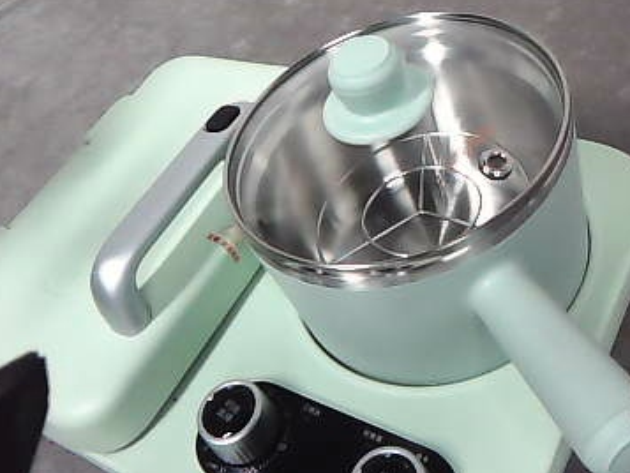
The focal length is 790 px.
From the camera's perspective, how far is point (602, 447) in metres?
0.259

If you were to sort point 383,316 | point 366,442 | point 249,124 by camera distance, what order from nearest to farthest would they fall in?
point 383,316 < point 366,442 < point 249,124

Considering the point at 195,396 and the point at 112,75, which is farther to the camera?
the point at 112,75

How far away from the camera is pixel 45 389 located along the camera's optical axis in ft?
0.413

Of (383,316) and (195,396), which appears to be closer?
(383,316)

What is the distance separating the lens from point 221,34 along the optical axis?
738 millimetres

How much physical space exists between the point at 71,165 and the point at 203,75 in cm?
10.4

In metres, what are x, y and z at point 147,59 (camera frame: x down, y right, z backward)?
(-0.170, -0.160, -0.756)

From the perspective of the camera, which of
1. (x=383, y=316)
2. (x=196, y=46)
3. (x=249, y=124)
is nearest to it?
(x=383, y=316)

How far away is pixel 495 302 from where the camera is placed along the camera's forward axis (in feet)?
1.012

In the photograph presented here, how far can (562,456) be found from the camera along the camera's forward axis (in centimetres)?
33.4

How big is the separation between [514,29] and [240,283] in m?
0.193

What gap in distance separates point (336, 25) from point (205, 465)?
42.4 cm

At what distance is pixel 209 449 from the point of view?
38.1 cm

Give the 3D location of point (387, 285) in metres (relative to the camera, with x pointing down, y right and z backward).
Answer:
(0.019, 0.028, -0.308)

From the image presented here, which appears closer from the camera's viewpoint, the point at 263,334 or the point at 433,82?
the point at 433,82

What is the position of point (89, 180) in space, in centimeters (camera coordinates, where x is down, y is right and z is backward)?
(-3.5, -14.1, -50.0)

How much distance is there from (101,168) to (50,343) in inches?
5.05

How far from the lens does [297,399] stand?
383 millimetres

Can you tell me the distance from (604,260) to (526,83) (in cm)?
9.4

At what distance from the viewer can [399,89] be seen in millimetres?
322

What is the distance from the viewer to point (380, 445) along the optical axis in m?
0.352

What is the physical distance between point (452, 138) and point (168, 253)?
16.1cm
